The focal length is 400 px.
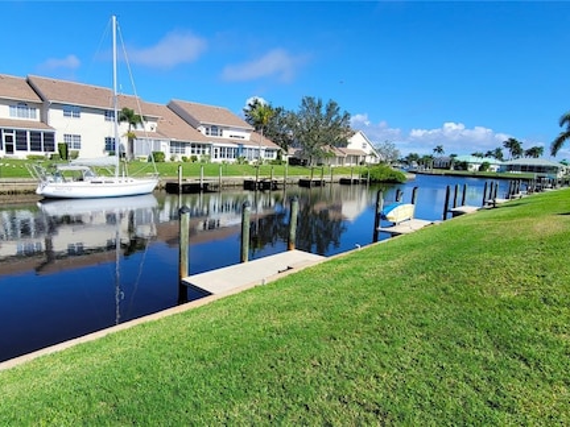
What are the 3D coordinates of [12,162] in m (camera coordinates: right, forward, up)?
(-22.33, 31.42, 4.15)

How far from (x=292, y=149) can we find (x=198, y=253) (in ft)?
204

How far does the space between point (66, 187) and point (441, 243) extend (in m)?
24.2

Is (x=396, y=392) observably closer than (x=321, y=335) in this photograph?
Yes

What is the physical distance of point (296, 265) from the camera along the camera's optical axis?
10.1 metres

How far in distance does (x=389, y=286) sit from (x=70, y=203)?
24746 millimetres

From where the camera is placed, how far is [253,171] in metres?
46.4

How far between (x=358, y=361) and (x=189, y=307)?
12.9ft

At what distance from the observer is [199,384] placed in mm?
4167

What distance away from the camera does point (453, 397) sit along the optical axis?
377 cm

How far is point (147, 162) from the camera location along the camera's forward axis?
40404mm

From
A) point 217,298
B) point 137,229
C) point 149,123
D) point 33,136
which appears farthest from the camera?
point 149,123

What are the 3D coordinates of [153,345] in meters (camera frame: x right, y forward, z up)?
(-1.74, 5.18, -1.76)

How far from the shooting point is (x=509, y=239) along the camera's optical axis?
868 cm

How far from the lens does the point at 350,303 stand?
19.7ft

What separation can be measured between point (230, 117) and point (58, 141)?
2622cm

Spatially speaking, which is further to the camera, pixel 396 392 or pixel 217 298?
pixel 217 298

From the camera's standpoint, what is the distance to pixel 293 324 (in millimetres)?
5443

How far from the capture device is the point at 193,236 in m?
18.3

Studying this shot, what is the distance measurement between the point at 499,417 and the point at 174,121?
170ft

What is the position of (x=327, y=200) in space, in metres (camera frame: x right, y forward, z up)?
(3.83, 36.45, 1.13)

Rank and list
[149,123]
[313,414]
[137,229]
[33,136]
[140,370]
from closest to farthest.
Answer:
[313,414]
[140,370]
[137,229]
[33,136]
[149,123]

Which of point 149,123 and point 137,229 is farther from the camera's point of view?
point 149,123
